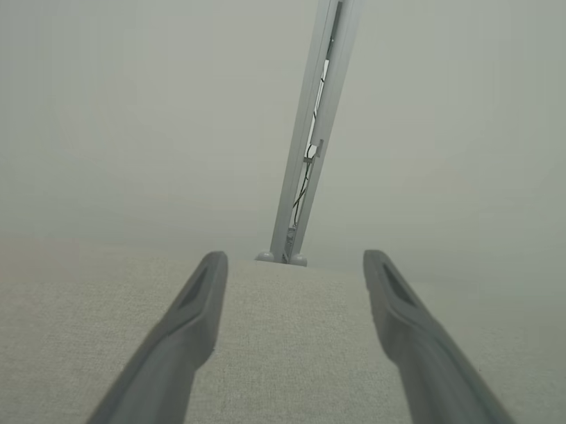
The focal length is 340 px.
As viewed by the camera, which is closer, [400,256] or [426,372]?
[426,372]

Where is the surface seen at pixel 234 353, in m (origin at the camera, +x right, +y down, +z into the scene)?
(-0.040, 0.117, 0.282)

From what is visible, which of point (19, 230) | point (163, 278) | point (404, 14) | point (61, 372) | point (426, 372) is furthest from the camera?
point (19, 230)

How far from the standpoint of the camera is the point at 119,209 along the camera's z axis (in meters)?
0.684

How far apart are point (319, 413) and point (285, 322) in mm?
100

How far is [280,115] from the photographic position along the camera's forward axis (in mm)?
631

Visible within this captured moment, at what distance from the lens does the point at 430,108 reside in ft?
2.112

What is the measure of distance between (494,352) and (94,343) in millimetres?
381

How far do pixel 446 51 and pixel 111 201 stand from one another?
2.255 ft

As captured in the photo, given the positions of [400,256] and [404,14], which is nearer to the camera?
[404,14]

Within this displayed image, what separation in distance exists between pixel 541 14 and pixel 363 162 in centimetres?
41.5

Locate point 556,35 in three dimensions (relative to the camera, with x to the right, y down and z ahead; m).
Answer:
(0.507, -0.328, 0.594)

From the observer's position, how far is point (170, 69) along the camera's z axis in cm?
58.9

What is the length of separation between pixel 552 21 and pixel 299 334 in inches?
28.22

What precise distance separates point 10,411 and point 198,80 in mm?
525

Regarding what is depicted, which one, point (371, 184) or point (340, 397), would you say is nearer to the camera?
point (340, 397)

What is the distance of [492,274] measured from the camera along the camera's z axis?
0.793 m

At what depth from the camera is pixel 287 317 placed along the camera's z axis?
340 millimetres

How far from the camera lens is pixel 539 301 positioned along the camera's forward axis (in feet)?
2.705

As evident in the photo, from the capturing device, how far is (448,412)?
56mm

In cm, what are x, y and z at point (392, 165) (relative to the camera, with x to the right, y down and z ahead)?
(22.1, -9.3, 68.5)

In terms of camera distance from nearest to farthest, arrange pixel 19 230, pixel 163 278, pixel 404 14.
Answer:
pixel 163 278 < pixel 404 14 < pixel 19 230

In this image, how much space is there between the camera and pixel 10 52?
560 millimetres
